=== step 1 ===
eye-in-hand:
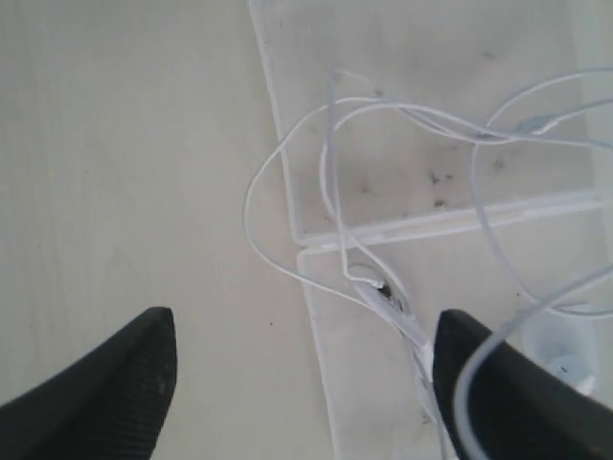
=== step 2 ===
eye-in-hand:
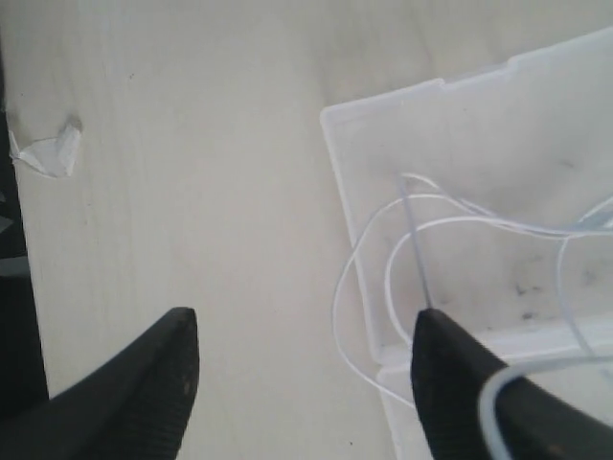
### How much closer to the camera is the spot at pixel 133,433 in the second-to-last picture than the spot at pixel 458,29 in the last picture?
86 millimetres

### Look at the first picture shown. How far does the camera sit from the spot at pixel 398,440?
182 millimetres

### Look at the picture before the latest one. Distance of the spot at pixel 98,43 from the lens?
189 millimetres

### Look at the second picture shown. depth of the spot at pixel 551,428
69 millimetres

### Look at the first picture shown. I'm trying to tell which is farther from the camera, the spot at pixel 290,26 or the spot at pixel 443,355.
The spot at pixel 290,26

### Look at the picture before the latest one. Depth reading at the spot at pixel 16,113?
195 millimetres

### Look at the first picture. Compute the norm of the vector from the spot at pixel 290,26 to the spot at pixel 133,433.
144 millimetres

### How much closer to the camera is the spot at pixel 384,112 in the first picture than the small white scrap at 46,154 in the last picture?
49 millimetres

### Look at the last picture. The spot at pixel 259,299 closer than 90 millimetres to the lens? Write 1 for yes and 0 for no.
0

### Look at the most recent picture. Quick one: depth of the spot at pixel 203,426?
195 millimetres

